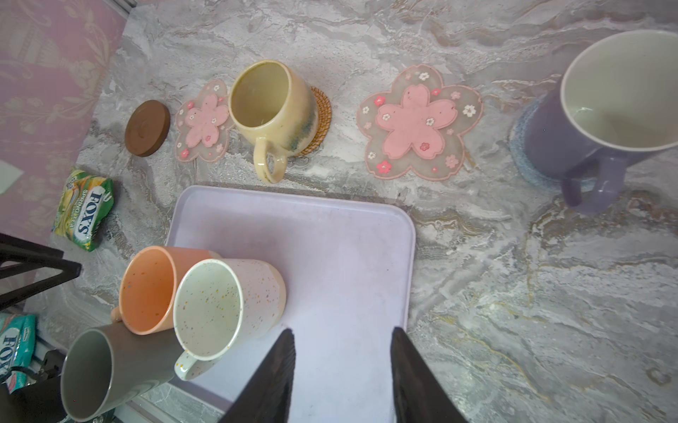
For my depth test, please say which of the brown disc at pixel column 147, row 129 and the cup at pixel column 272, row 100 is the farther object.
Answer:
brown disc
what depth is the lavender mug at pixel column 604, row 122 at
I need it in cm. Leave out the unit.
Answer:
23.8
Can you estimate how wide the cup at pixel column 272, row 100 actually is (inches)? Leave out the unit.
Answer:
3.8
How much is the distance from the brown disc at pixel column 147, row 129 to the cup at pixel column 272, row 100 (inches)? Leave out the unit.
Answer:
12.8
